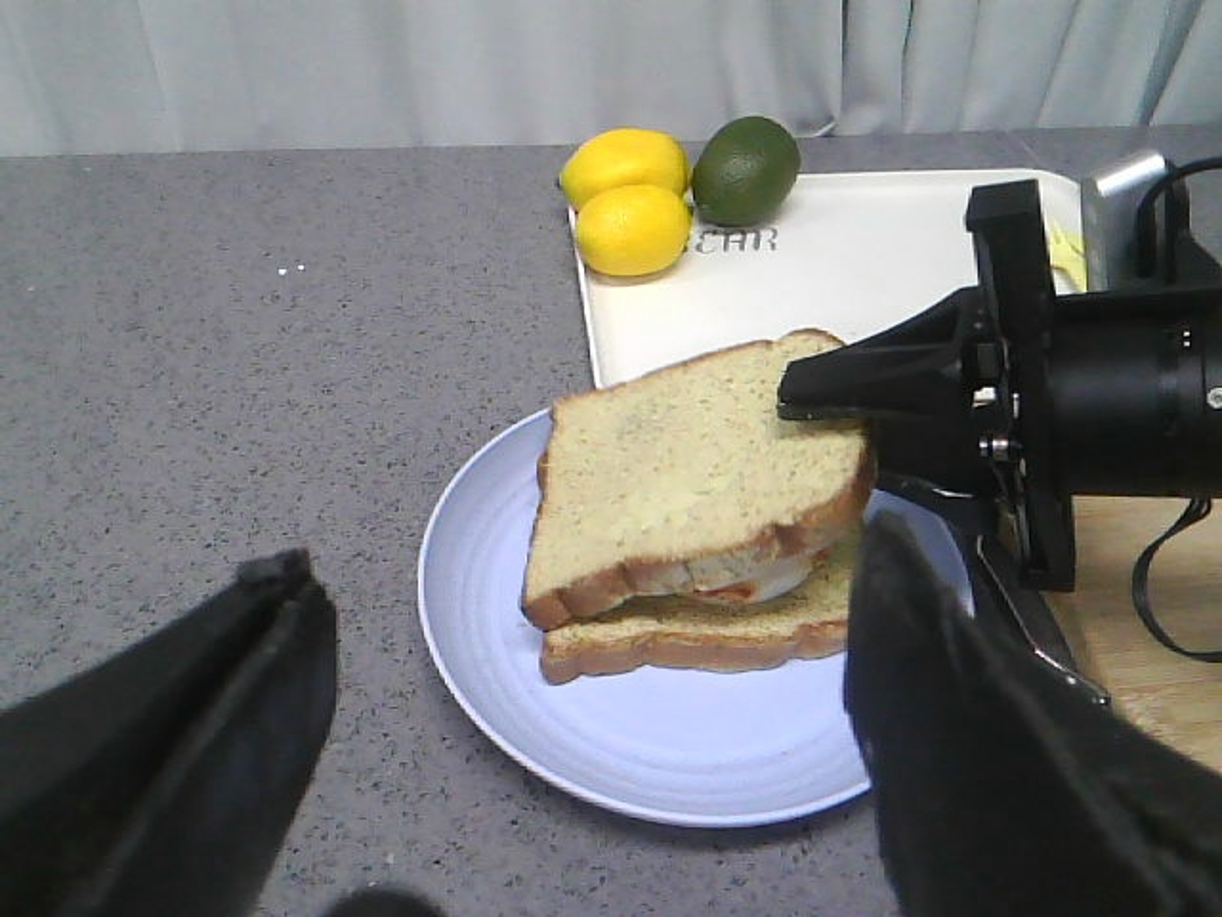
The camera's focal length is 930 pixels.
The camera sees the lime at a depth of 24 inches.
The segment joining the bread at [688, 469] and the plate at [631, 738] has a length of 4 inches.
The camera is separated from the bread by 14 inches.
